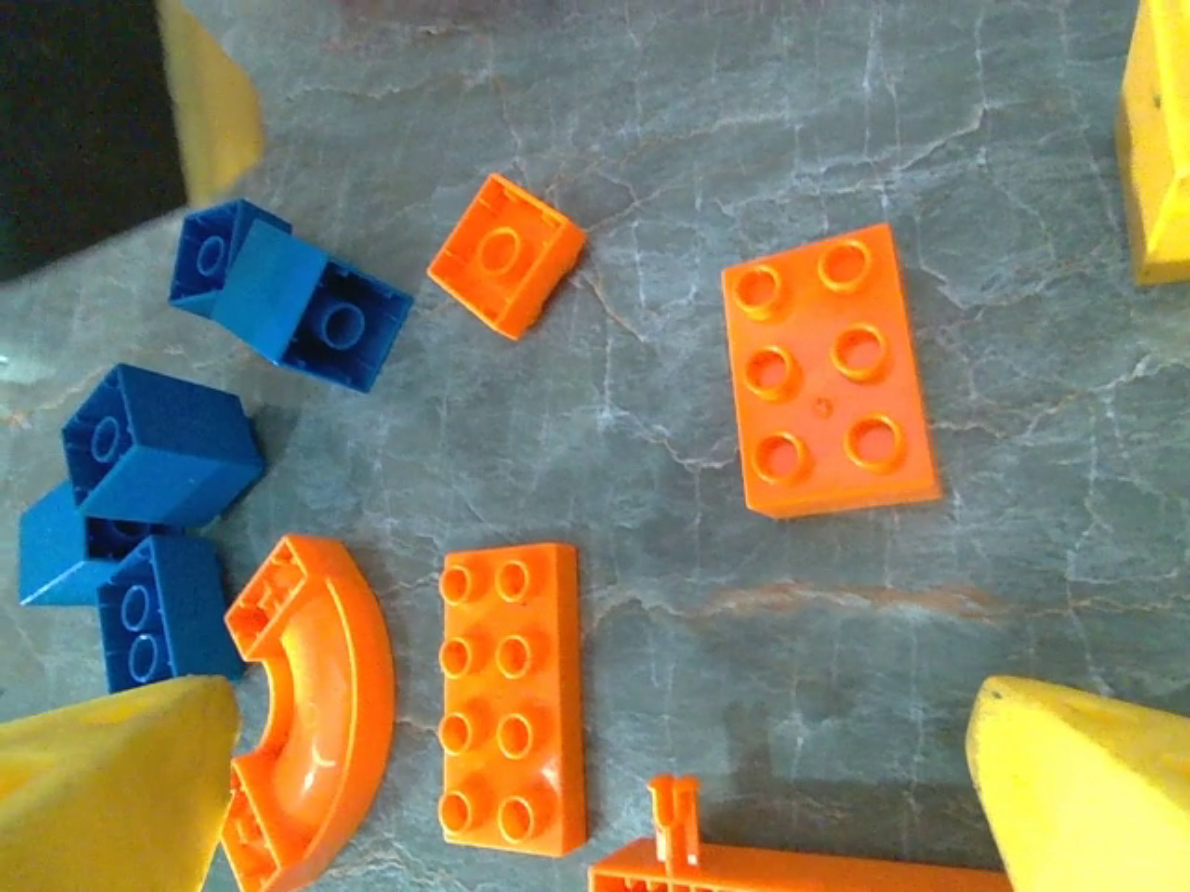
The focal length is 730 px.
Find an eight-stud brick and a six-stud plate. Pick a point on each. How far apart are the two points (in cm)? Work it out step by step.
Eight-stud brick: pixel (508, 695), depth ~ 15.7 cm
Six-stud plate: pixel (828, 394), depth ~ 12.6 cm
Offset across the image ~ 8.7 cm
Depth offset = 15.7 - 12.6 = 3.1 cm
Total distance = sqrt(offset across the image**2 + depth offset**2) = sqrt(8.7**2 + 3.1**2) = 9.2 cm
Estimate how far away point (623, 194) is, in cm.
18.3
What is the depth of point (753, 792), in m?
0.138
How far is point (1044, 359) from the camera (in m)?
0.129
